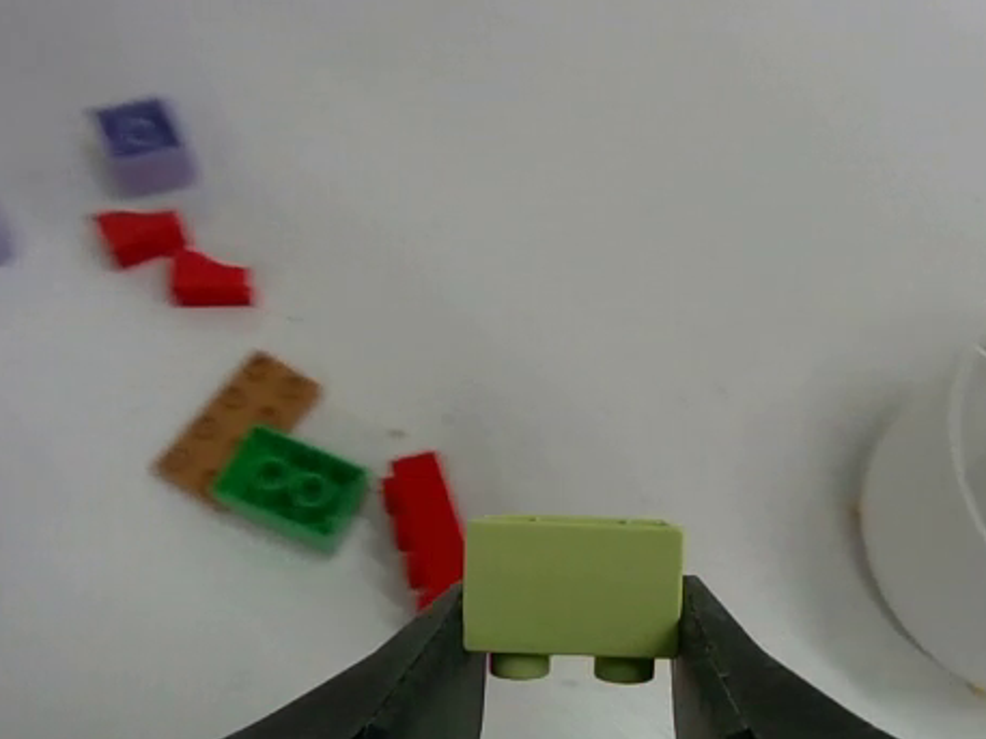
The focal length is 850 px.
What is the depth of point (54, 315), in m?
0.34
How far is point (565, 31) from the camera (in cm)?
46.3
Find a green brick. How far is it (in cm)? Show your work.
Position in the image: (283, 481)
Edge pixels: (230, 461), (355, 515)
Span in pixels = √((355 − 230)² + (515 − 461)²) = 136 px
True span ≈ 5.0 cm
Depth = focal length × true span / span in pixels = 850 × 5.0 / 136 = 31.2 cm
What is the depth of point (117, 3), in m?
0.41
